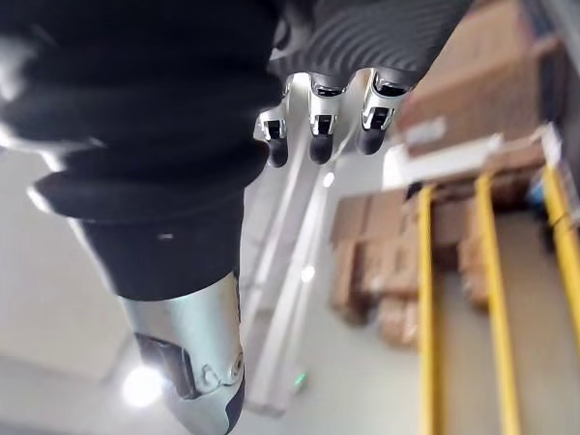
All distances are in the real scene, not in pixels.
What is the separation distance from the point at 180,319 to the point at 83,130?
5.2 cm

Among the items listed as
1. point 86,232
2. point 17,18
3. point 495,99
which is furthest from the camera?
point 495,99

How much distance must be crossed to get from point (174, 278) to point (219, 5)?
0.186 feet

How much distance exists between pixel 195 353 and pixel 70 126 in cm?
6.6

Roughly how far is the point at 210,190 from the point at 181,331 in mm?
43

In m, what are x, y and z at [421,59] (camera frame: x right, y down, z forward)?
(0.037, -0.044, 0.085)

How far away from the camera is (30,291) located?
131.9cm

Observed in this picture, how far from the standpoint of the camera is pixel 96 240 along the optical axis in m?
0.060

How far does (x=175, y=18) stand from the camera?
0.137ft

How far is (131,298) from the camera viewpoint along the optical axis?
0.071m

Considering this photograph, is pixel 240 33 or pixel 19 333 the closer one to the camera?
pixel 240 33

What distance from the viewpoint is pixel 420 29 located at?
73 millimetres

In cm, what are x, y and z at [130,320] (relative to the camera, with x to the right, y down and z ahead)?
(-4.3, 2.8, 7.7)

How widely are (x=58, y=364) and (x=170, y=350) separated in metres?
1.794

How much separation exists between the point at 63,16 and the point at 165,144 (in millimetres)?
21

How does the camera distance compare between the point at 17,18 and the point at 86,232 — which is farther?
the point at 86,232

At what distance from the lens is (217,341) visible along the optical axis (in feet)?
0.274

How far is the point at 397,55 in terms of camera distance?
0.083 m

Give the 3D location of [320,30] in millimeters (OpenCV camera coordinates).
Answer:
(7, -45, 72)

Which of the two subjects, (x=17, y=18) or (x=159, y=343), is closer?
(x=17, y=18)

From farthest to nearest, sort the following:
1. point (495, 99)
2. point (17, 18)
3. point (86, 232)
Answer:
point (495, 99) → point (86, 232) → point (17, 18)

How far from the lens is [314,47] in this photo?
77 mm

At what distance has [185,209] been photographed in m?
0.060
